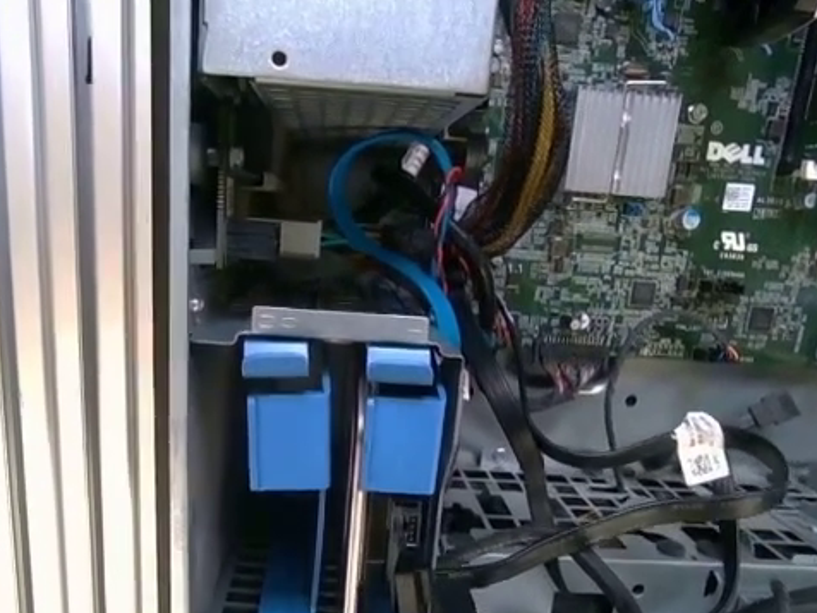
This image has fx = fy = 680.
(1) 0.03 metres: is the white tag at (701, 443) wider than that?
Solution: Nope.
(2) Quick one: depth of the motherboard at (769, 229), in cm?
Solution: Its depth is about 29.9 centimetres.
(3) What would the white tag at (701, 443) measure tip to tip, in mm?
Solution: I'd say 21 millimetres.
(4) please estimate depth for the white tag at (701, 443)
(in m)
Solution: The depth is 0.201 metres.
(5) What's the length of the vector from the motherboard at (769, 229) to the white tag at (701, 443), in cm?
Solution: My estimate is 15.5 centimetres.
